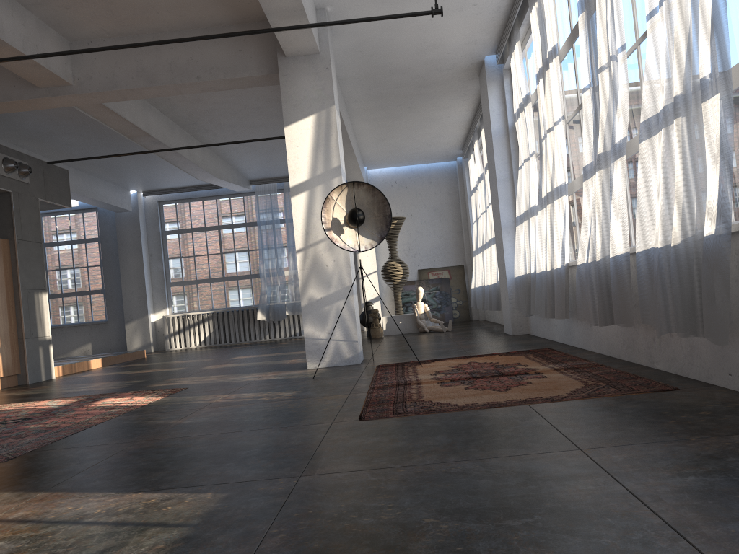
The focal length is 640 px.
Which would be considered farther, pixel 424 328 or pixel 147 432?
pixel 424 328

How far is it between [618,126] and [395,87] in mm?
6025

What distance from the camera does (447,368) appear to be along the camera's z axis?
5.66 meters

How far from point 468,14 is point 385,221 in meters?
2.93

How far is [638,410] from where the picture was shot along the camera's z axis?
3109 millimetres

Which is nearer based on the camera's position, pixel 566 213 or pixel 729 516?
pixel 729 516

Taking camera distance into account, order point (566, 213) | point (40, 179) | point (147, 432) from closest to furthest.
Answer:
point (147, 432)
point (566, 213)
point (40, 179)

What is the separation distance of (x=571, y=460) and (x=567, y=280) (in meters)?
4.22

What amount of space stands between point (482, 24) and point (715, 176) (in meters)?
5.56

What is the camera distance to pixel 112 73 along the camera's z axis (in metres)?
7.29

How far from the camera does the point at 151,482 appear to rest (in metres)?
2.64

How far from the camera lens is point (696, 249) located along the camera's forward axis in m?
3.33

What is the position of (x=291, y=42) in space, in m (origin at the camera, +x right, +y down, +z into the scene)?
(-1.11, -2.62, 6.73)

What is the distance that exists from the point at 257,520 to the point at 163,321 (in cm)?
1464

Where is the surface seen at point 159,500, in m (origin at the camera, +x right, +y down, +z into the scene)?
(-0.88, 0.78, 2.37)

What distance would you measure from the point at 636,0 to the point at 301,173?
3.85m

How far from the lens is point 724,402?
10.2ft

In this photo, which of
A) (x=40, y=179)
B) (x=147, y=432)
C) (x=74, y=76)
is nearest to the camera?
(x=147, y=432)

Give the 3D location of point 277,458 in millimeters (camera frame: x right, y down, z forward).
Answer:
(-532, 749, 2856)

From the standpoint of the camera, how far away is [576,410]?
3258mm

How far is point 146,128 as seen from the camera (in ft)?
30.7

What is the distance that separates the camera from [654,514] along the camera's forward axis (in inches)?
68.4

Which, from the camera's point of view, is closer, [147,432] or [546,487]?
[546,487]
